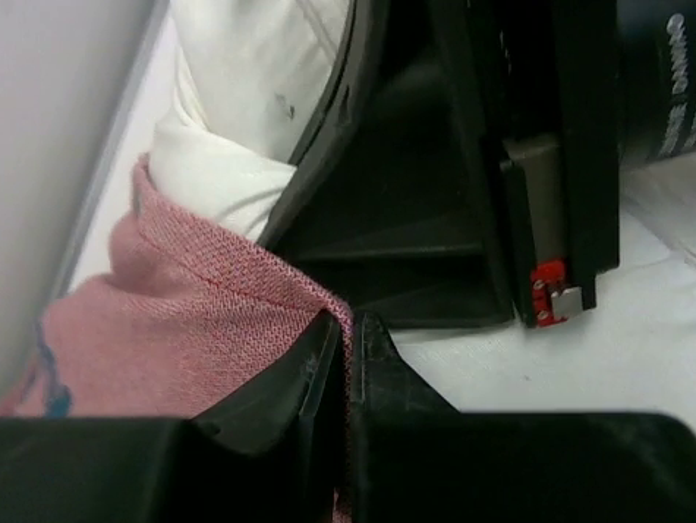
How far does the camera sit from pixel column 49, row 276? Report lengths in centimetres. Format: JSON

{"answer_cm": 67.8}

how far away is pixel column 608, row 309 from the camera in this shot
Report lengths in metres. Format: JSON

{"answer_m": 0.154}

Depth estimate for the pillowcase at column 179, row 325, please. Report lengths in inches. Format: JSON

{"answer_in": 6.5}

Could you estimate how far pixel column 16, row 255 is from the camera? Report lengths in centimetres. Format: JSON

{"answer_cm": 63.4}

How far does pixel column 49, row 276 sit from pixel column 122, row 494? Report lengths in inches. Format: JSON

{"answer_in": 28.5}

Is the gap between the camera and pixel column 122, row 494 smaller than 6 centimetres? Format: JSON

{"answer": true}

